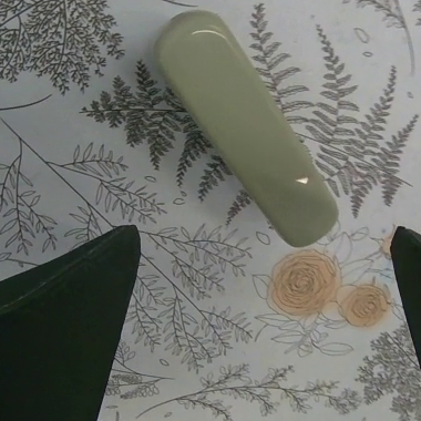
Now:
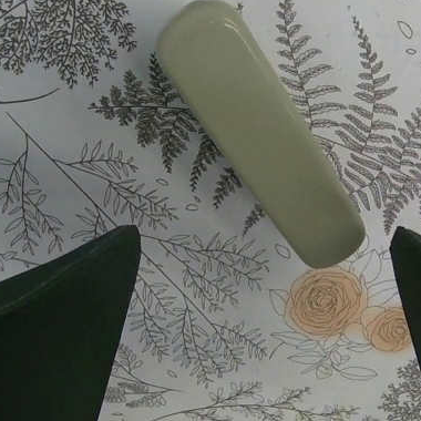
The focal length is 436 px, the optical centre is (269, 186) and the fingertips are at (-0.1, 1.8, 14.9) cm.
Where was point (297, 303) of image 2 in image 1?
[278, 286]
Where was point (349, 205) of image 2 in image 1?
[326, 193]
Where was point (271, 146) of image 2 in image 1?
[256, 138]
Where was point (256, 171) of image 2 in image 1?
[247, 164]
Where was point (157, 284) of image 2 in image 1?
[148, 276]
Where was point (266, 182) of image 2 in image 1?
[256, 174]
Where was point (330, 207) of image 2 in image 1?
[310, 196]
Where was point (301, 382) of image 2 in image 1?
[285, 361]
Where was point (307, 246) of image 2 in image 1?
[292, 232]
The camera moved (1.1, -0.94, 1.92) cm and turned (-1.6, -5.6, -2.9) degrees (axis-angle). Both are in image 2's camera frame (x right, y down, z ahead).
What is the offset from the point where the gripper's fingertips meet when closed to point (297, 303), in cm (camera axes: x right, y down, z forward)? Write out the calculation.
In image 1: (278, 286)
Lens distortion: small
Without the rotation = (278, 286) rotated by (1.6, 5.6, 2.9) degrees = (316, 275)
Disparity in y = 275 - 303 = -28 px
Pixels from centre = 275 - 186 = 89 px
Depth = (focal length * move down - pixels from centre * move ahead) / disparity = (436 * (-0.94) - 89 * 1.92) / (-28) = (-409.84 - 170.88) / (-28) = -580.72 / (-28) = 20.7 cm
Right of the camera = (x - centre x) * depth / focal length = (297 - 269) * 20.7 / 436 = 1.3 cm
Down from the camera = (y - centre y) * depth / focal length = (303 - 186) * 20.7 / 436 = 5.6 cm
From the fingertips = (right, down, depth) - fingertips = (1.3, 5.6, 20.7) - (-0.1, 1.8, 14.9) = (1.4, 3.8, 5.8) cm
Between the fingers? no
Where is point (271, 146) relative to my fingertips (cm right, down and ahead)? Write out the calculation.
In image 1: (256, 138)
Lens distortion: small
Without the rotation = (256, 138) rotated by (1.6, 5.6, 2.9) degrees = (301, 126)
Disparity in x = 301 - 271 = 30 px
Pixels from centre = 301 - 269 = 32 px
Depth = (focal length * move right - pixels from centre * move ahead) / disparity = (436 * 1.1 - 32 * 1.92) / 30 = (479.6 - 61.44) / 30 = 418.16 / 30 = 13.9 cm
Right of the camera = (x - centre x) * depth / focal length = (271 - 269) * 13.9 / 436 = 0.1 cm
Down from the camera = (y - centre y) * depth / focal length = (146 - 186) * 13.9 / 436 = -1.3 cm
From the fingertips = (right, down, depth) - fingertips = (0.1, -1.3, 13.9) - (-0.1, 1.8, 14.9) = (0.2, -3.1, -1.0) cm
Between the fingers? no
